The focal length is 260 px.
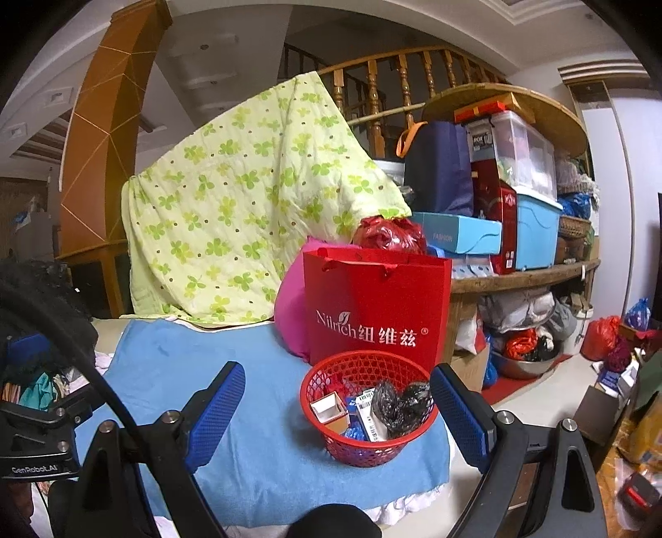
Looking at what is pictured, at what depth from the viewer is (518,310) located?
3.353ft

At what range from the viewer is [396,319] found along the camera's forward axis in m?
0.500

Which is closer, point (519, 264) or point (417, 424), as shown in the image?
point (417, 424)

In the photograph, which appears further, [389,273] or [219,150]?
[219,150]

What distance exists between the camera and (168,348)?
0.788 m

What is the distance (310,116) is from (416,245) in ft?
3.119

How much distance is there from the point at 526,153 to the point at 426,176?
1.654 ft

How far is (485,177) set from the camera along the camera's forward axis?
0.728m

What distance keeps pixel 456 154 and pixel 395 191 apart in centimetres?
26.7

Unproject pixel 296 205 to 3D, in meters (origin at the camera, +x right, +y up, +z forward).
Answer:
(-0.166, 0.366, 1.030)

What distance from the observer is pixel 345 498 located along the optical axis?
0.334 m

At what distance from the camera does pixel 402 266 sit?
459mm

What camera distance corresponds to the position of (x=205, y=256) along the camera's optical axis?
117.6 cm

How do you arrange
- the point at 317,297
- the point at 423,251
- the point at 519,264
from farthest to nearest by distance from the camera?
the point at 519,264
the point at 423,251
the point at 317,297

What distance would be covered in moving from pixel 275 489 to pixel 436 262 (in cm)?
54.7

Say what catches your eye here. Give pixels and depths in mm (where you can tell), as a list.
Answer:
- red mesh basket [336,443]
- blue towel [165,372]: 654 mm
- red paper bag [376,315]: 512 mm
- crumpled black bag [399,403]: 404 mm

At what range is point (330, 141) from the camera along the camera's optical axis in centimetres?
103.9

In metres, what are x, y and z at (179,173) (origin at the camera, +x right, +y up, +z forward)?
(-0.845, 0.640, 1.079)
